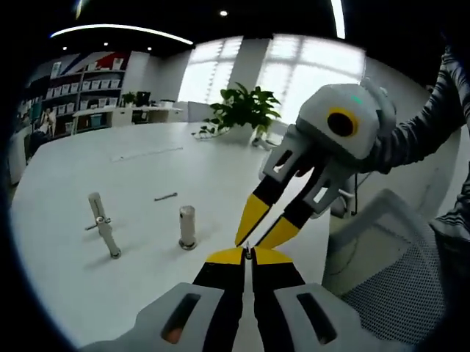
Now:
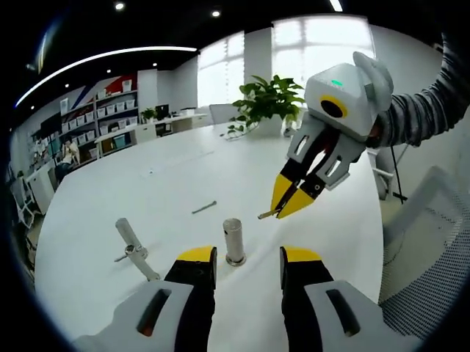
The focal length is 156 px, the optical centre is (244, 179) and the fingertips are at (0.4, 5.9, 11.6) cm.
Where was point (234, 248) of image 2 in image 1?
[186, 233]
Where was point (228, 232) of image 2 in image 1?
[183, 217]
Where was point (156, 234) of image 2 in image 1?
[121, 213]
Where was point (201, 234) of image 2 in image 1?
[161, 219]
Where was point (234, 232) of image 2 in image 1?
[188, 217]
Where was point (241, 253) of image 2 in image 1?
[193, 238]
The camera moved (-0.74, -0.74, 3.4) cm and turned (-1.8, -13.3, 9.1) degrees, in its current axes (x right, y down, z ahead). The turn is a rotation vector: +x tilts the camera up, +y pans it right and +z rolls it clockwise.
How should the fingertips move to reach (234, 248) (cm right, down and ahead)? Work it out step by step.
Same point in image 1: (186, 233)
Lens distortion: small
With the camera's turn undone = (186, 233) rotated by (1.8, 13.3, -9.1) degrees = (233, 230)
Parallax in y = 230 − 248 = -18 px
Pixels from centre = 230 − 179 = 51 px
Depth = (focal length × move down − pixels from centre × move ahead) / parallax = (156 × (-0.74) − 51 × 3.4) / (-18) = (-115.44 − 173.4) / (-18) = -288.84 / (-18) = 16.0 cm
Right of the camera ≈ -1.1 cm
Down from the camera ≈ 7.6 cm
From the fingertips = (right, down, depth) − fingertips = (-1.1, 7.6, 16.0) − (0.4, 5.9, 11.6) = (-1.5, 1.7, 4.4) cm
Between the fingers? no
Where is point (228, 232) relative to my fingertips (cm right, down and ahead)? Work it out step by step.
Same point in image 1: (183, 217)
Lens distortion: small
With the camera's turn undone = (183, 217) rotated by (1.8, 13.3, -9.1) degrees = (228, 216)
Parallax in y = 216 − 232 = -16 px
Pixels from centre = 216 − 179 = 37 px
Depth = (focal length × move down − pixels from centre × move ahead) / parallax = (156 × (-0.74) − 37 × 3.4) / (-16) = (-115.44 − 125.8) / (-16) = -241.24 / (-16) = 15.1 cm
Right of the camera ≈ -1.6 cm
Down from the camera ≈ 5.4 cm
From the fingertips = (right, down, depth) − fingertips = (-1.6, 5.4, 15.1) − (0.4, 5.9, 11.6) = (-2.0, -0.5, 3.5) cm
Between the fingers? no
